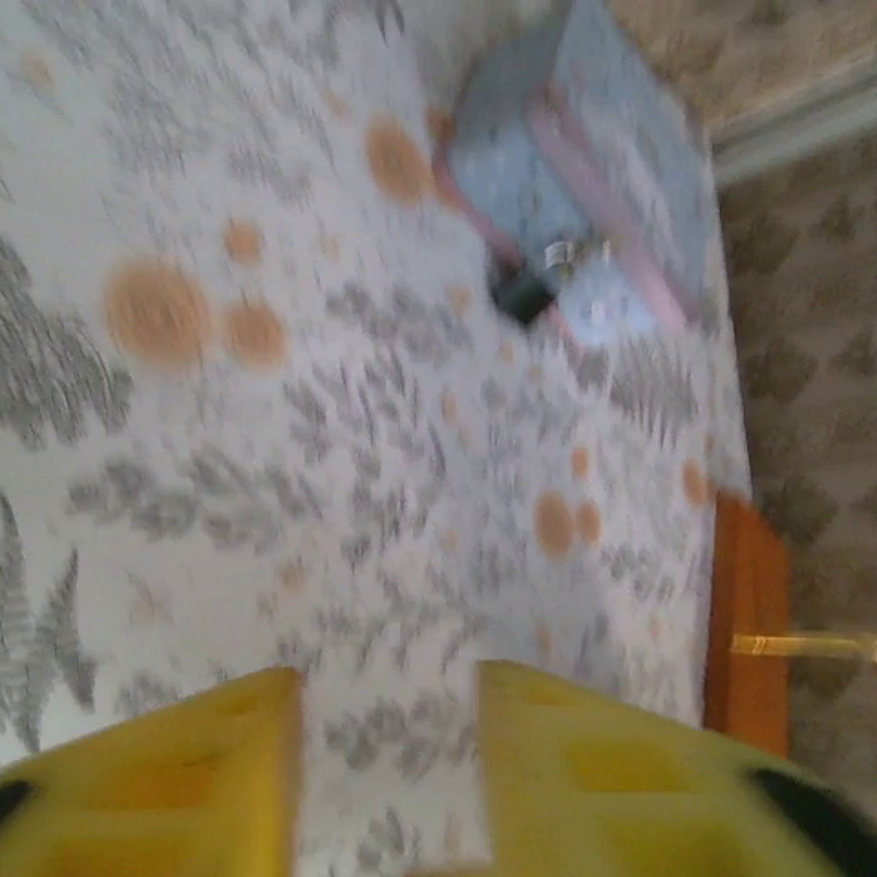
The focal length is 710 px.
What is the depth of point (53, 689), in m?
0.212
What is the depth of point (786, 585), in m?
0.635
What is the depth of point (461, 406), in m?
0.375
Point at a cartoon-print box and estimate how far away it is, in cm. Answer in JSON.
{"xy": [572, 154], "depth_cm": 35.0}
